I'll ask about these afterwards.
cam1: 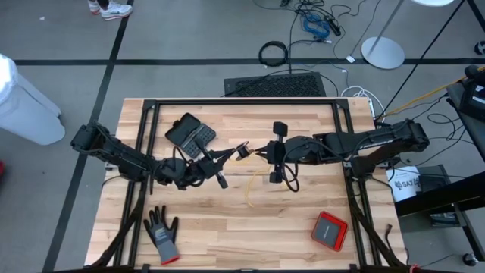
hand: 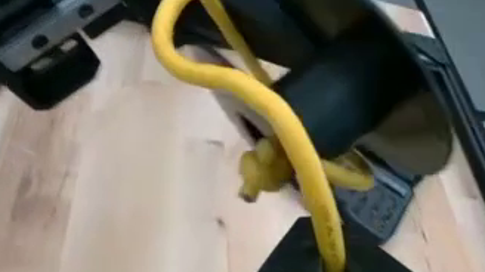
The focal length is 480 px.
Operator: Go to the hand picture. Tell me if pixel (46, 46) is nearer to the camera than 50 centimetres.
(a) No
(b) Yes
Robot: b
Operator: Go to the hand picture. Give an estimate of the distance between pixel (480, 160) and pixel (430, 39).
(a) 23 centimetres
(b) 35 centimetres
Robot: a
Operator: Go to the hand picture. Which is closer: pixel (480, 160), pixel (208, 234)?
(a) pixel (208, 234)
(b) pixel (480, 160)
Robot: a
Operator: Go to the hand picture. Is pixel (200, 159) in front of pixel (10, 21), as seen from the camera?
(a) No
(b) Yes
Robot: a
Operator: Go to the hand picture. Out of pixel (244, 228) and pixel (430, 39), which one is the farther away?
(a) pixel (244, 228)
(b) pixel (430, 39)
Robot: b
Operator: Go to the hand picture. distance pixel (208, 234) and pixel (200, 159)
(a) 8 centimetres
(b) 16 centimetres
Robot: a
